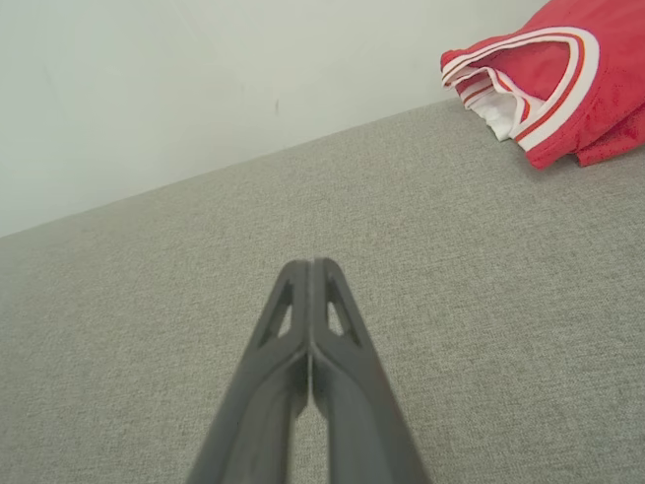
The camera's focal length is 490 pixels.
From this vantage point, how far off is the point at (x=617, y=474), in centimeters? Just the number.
15.8
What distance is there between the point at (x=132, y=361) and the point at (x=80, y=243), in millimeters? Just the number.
204
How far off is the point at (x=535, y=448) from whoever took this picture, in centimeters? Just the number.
17.3
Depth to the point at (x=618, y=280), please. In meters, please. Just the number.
0.217
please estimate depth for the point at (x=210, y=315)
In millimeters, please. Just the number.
284
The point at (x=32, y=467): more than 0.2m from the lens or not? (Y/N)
Y
